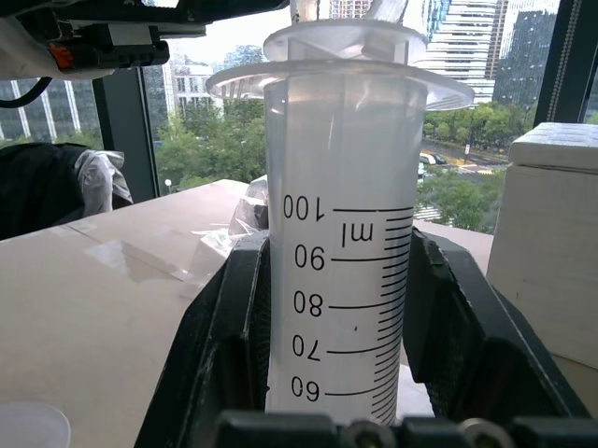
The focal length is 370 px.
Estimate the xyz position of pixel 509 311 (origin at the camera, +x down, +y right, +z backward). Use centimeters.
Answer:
(1.5, 3.7, -6.2)

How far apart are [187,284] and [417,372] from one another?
0.375m

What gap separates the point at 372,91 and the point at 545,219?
268 mm

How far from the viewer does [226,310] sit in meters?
0.064

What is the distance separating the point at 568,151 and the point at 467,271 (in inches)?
9.53

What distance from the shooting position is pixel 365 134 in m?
0.072

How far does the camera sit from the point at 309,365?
0.273 ft

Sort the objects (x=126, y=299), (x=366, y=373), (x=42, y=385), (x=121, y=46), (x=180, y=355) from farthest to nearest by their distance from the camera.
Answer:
(x=126, y=299) → (x=42, y=385) → (x=121, y=46) → (x=366, y=373) → (x=180, y=355)

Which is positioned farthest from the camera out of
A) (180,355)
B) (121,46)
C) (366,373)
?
(121,46)

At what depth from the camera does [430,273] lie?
0.238 ft

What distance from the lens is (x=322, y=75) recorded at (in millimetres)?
71

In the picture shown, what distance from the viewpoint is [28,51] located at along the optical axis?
165 millimetres

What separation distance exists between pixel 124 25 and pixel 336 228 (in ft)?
0.446

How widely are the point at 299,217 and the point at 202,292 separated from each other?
0.025 meters

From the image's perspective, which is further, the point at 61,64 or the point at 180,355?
the point at 61,64

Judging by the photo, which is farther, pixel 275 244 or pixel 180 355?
pixel 275 244

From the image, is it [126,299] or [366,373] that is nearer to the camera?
[366,373]

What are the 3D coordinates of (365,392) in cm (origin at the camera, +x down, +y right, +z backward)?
(3.9, 1.7, -8.4)

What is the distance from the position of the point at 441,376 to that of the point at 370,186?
3.9 cm

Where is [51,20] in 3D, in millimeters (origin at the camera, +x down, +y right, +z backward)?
(-76, -91, -137)

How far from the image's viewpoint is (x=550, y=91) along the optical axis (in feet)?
2.250

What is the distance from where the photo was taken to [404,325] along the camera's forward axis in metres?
0.089

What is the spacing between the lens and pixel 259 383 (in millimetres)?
68
